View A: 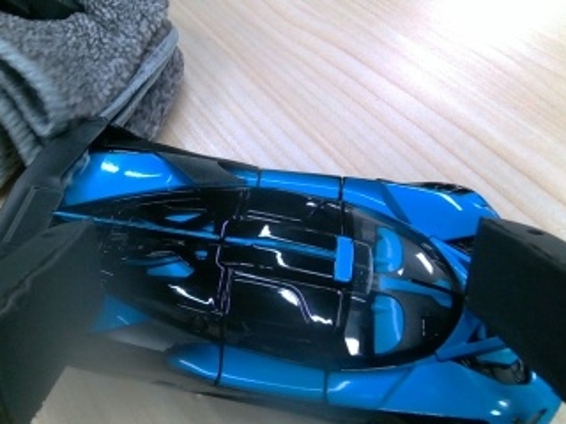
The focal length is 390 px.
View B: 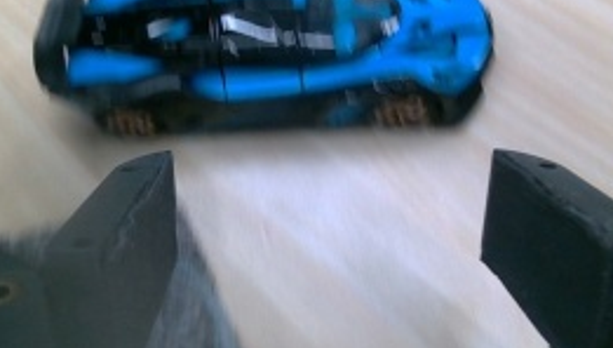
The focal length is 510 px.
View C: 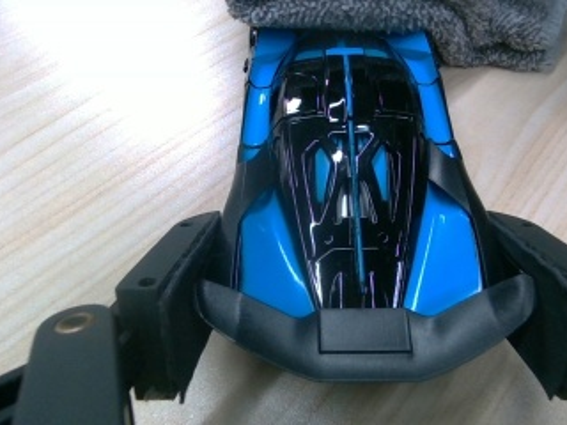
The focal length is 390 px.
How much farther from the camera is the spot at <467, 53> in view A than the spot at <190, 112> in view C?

3.1 cm

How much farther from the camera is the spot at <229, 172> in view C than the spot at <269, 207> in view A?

3.8 cm

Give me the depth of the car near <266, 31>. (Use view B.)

roughly 15.8 cm

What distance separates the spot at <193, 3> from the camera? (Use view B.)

roughly 16.4 cm

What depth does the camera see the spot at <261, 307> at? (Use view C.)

roughly 6.7 cm

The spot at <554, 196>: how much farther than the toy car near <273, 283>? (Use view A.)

roughly 5.7 cm

